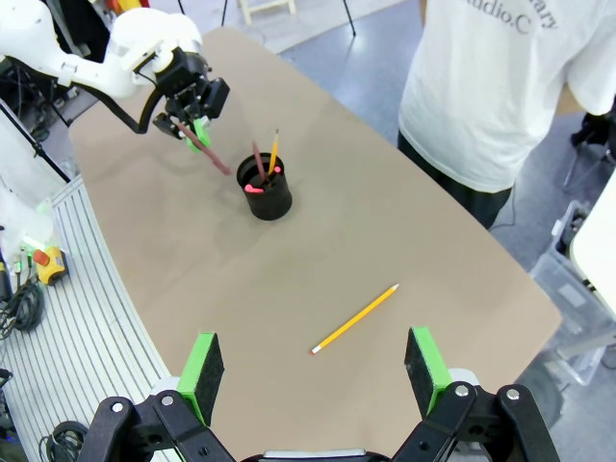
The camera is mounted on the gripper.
The yellow-orange pencil at pixel 273,155 and point 275,103 are 0.27 m apart.
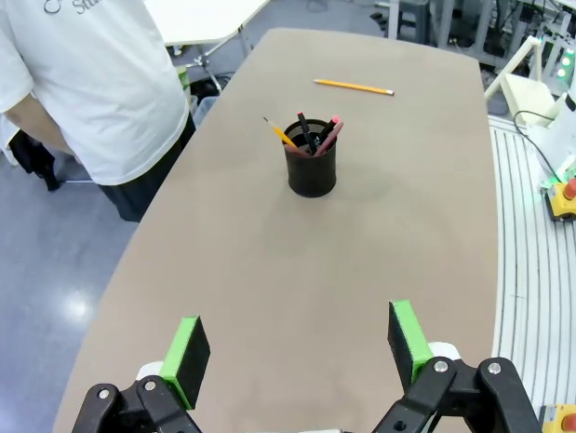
Point 137,424 and the holder at pixel 310,165 are 0.44 m apart.
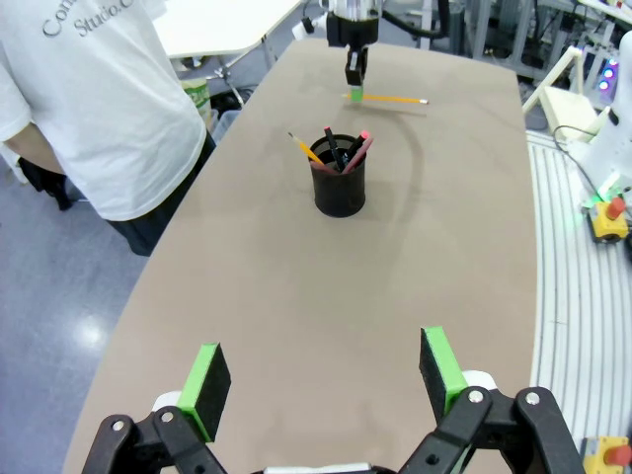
The yellow pencil at pixel 390,99 and point 204,14 are 0.90 m apart.
